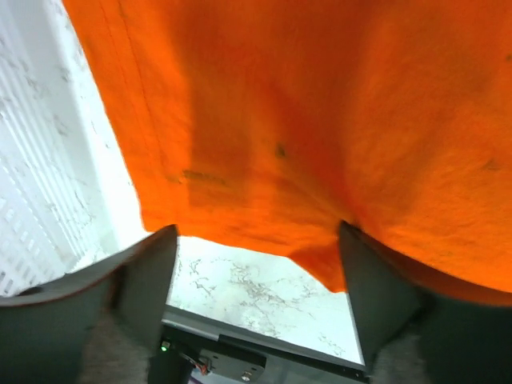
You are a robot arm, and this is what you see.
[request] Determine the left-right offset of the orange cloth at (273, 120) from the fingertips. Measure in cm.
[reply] Right by 0.6 cm
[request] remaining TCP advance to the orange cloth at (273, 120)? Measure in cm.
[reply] Roughly 1.3 cm
